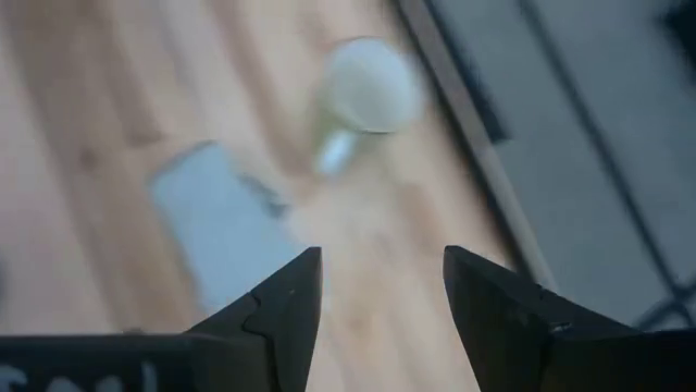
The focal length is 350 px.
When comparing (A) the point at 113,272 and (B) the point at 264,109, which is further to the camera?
(B) the point at 264,109

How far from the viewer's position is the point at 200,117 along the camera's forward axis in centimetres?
38.5

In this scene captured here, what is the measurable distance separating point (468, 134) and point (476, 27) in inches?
55.90

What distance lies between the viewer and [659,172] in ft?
5.729

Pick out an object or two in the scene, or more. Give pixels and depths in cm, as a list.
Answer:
- cream mug (370, 84): 31.7 cm

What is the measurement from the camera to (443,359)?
0.406 metres

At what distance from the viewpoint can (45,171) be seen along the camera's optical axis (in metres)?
0.333

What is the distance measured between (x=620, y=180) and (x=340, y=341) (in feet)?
6.045

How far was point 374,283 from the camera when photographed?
40.2cm

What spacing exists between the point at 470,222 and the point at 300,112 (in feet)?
0.828

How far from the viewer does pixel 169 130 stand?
14.68 inches

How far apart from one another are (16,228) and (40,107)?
11.9cm

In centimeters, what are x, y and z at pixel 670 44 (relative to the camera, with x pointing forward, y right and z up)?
(196.6, 179.9, 86.1)

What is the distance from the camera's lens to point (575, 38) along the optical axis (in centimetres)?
177.5

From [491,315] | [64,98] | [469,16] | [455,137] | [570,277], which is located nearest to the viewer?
[491,315]

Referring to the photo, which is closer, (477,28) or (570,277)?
(570,277)

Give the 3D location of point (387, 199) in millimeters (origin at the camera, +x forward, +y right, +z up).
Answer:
(427, 46, -2)

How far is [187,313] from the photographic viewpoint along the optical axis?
0.344m
